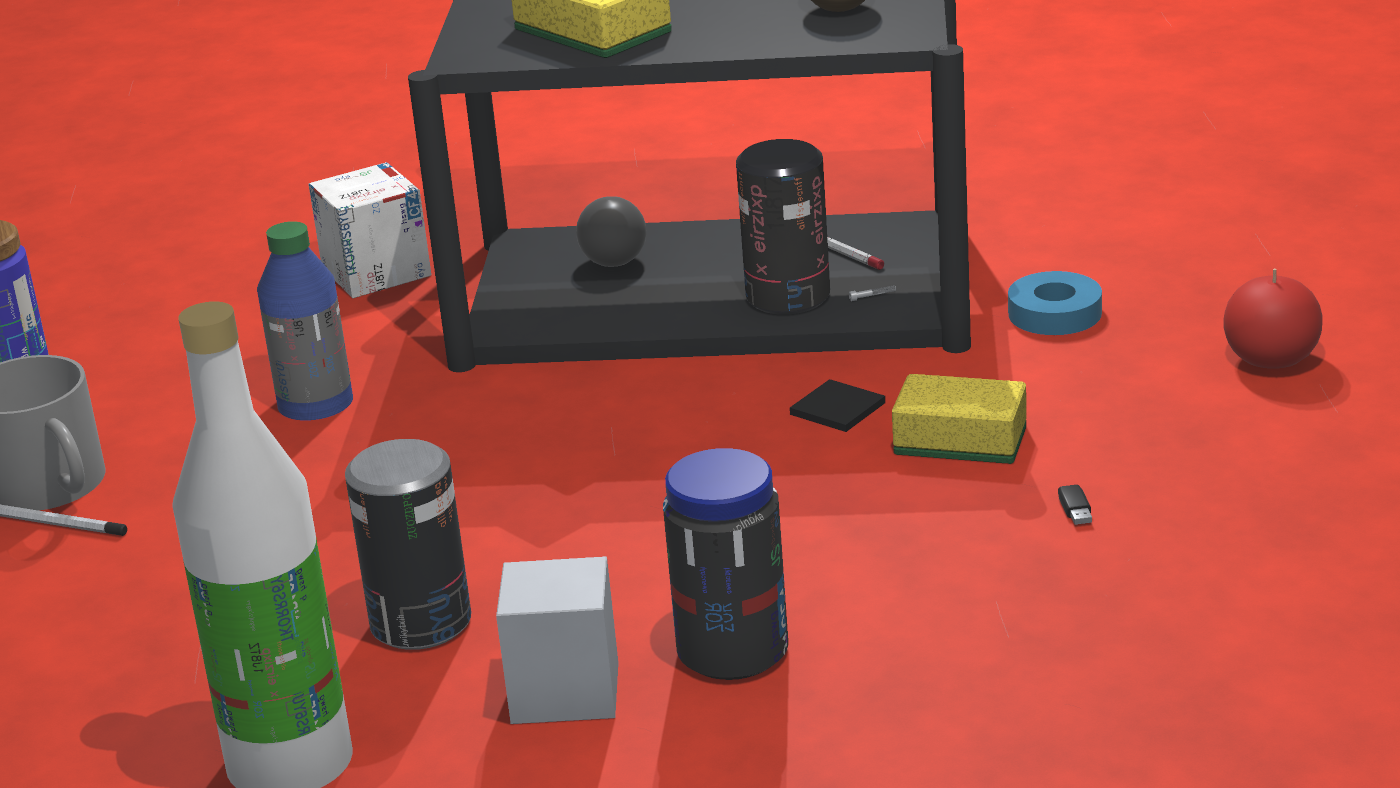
viewer distance to pixel (x=882, y=222)	2.10 m
3D dist the bottle at (x=255, y=578) to pixel (x=522, y=519)	0.35 m
depth at pixel (x=538, y=588)	1.53 m
depth at the bottle at (x=255, y=578)	1.43 m
proximity winner the jar at (x=725, y=563) vs the mug at (x=48, y=434)	The jar
closest between pixel (x=160, y=307) and pixel (x=1290, y=554)	Pixel (x=1290, y=554)
pixel (x=765, y=170) range from camera	1.91 m
